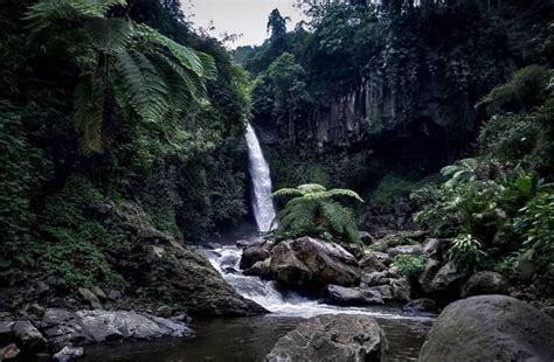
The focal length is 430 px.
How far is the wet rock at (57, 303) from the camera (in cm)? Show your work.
Edge pixels: (49, 302), (66, 303)
True size ~ 22.7 cm
Size in the image = sqrt((66 - 49)**2 + (303 - 302)**2) = 17 px
Depth = focal length * true size / size in the image = 430 * 22.7 / 17 = 574.2 cm
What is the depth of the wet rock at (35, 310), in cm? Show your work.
Edge pixels: (27, 306), (44, 312)
True size ~ 22.5 cm
Size in the image = sqrt((44 - 27)**2 + (312 - 306)**2) = 18 px
Depth = focal length * true size / size in the image = 430 * 22.5 / 18 = 537.5 cm
